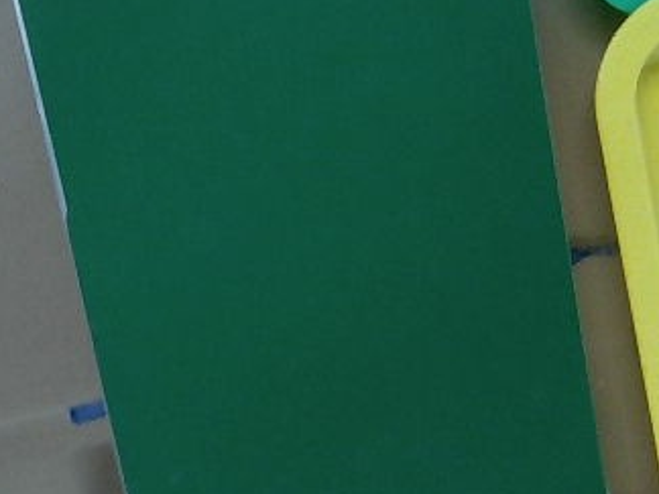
Q: nearer the camera? the point at (605, 269) or the point at (261, 11)
A: The point at (261, 11).
Q: Quick one: depth of the point at (163, 468)?
A: 283 mm.
Q: Please estimate how far the point at (338, 375) lies from the point at (605, 269).
A: 139 mm.
Q: Tell me the distance between the point at (163, 468) and the point at (157, 403).
A: 21 mm.
